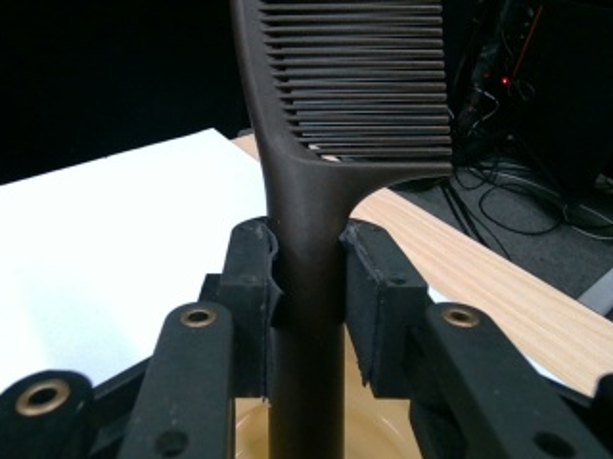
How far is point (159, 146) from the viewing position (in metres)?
0.412

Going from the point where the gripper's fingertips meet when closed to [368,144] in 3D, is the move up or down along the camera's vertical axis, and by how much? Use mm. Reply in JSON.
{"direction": "up", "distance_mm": 25}

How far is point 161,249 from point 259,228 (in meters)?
0.217

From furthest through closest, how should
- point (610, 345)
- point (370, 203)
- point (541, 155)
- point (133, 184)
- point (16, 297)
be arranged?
point (541, 155)
point (370, 203)
point (133, 184)
point (610, 345)
point (16, 297)

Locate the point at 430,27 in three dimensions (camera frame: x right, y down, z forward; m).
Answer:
(0.028, -0.046, 0.097)

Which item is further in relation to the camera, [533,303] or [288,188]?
[533,303]

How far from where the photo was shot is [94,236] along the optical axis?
0.984 feet

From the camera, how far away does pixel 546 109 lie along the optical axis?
1.512 metres

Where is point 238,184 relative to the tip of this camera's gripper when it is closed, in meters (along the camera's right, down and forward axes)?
(-0.061, -0.047, 0.259)

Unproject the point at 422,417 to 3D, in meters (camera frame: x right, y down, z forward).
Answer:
(0.019, 0.031, 0.071)

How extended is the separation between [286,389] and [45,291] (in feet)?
0.752

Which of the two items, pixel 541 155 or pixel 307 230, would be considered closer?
pixel 307 230

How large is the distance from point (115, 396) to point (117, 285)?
0.224m

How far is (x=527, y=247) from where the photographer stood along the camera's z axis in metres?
1.389

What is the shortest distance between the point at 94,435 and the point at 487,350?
5.9cm

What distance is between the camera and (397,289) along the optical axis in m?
0.074

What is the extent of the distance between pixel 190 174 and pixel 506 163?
5.660 feet

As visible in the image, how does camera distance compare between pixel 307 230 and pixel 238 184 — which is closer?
pixel 307 230

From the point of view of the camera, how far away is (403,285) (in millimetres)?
74

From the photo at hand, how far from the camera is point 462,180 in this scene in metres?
1.695

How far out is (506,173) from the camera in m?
1.740

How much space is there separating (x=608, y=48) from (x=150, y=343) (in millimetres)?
1513

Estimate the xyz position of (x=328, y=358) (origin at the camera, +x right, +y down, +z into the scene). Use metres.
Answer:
(0.005, 0.030, 0.097)

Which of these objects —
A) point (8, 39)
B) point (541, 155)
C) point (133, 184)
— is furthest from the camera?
point (541, 155)

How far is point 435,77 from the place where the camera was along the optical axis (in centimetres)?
9.4

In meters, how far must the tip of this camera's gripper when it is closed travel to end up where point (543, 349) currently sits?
0.239

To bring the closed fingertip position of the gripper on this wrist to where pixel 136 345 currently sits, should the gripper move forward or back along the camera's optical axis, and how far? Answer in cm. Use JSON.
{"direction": "forward", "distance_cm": 11.9}
